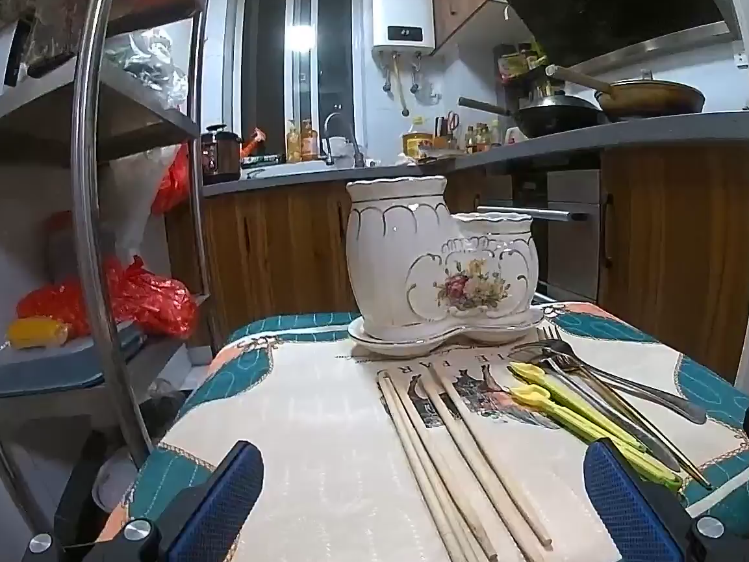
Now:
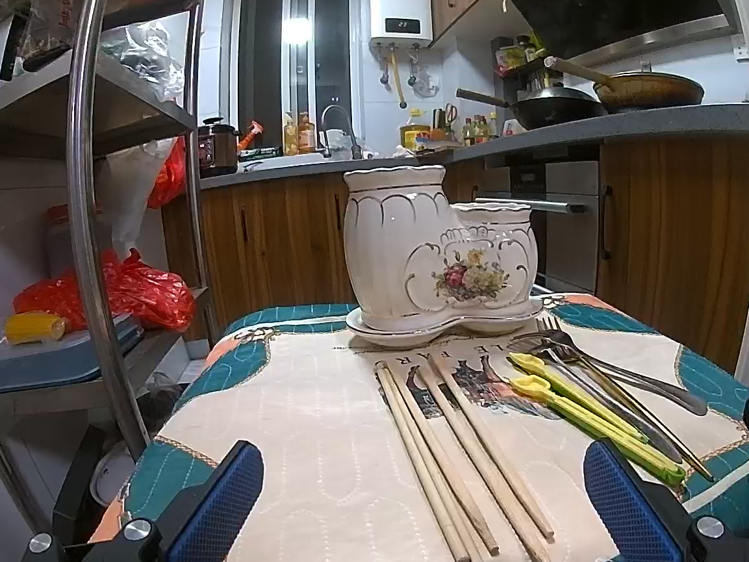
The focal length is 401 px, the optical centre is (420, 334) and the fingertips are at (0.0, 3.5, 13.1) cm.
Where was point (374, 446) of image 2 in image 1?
[375, 455]
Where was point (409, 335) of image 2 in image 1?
[411, 345]
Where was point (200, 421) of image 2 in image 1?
[202, 428]
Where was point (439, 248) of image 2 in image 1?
[440, 258]
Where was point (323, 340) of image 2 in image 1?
[325, 348]
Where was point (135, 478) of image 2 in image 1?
[138, 484]
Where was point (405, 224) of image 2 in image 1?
[407, 234]
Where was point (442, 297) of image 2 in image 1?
[444, 307]
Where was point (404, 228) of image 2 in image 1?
[405, 238]
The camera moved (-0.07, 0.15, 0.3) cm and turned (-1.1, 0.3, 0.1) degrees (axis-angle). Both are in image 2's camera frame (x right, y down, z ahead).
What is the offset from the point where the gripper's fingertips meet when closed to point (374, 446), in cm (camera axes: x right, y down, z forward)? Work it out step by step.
Same point in image 1: (375, 455)
Lens distortion: small
Without the rotation = (375, 455) rotated by (1.1, -0.3, -0.1) degrees = (373, 447)
Shift in x = 373 − 374 = -1 px, too small to triangulate
Depth by eye ≈ 21.3 cm
Right of the camera ≈ -2.5 cm
Down from the camera ≈ 6.1 cm
From the fingertips = (right, down, depth) − fingertips = (-2.5, 6.1, 21.3) − (0.0, 3.5, 13.1) = (-2.5, 2.6, 8.2) cm
Between the fingers? no
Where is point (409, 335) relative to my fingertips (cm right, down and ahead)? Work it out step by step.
Same point in image 1: (411, 345)
Lens distortion: small
Without the rotation = (411, 345) rotated by (1.1, -0.3, -0.1) degrees = (409, 337)
Shift in y = 337 − 335 = 2 px, too small to triangulate
Depth by eye ≈ 32.0 cm
Right of the camera = (x − centre x) × depth ÷ focal length = (409 − 420) × 32.0 ÷ 401 = -0.9 cm
Down from the camera = (y − centre y) × depth ÷ focal length = (335 − 334) × 32.0 ÷ 401 = 0.1 cm
From the fingertips = (right, down, depth) − fingertips = (-0.9, 0.1, 32.0) − (0.0, 3.5, 13.1) = (-0.9, -3.4, 18.9) cm
Between the fingers? no
